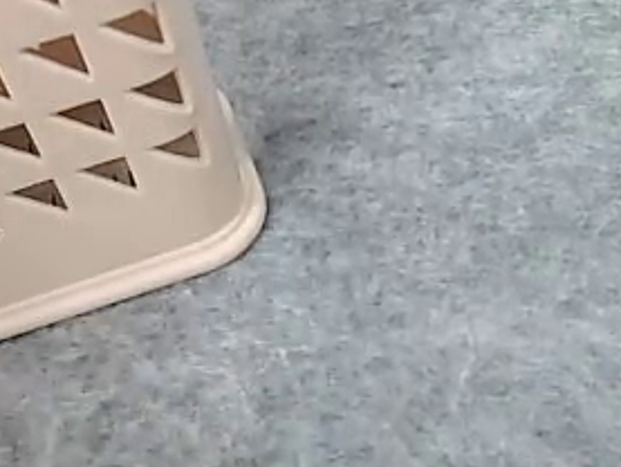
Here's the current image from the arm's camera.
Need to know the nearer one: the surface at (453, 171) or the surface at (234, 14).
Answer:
The surface at (453, 171), it seems.
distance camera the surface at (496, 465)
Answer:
I'd say 18.6 centimetres.
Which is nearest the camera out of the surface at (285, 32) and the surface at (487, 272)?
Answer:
Going with the surface at (487, 272).
